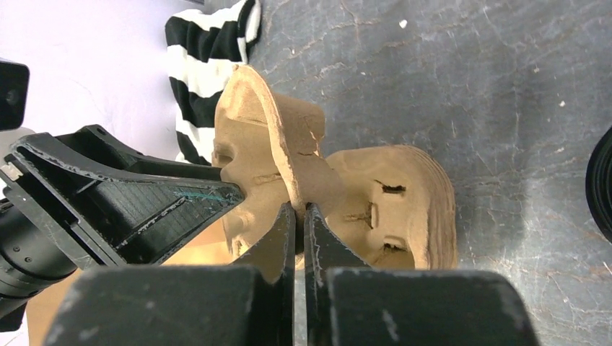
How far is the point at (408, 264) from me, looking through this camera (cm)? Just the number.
23.3
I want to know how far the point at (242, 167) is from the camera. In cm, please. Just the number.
21.1
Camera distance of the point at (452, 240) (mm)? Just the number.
200
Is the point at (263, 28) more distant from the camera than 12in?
yes
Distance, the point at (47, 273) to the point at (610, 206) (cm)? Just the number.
31.8
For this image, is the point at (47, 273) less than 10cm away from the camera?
no
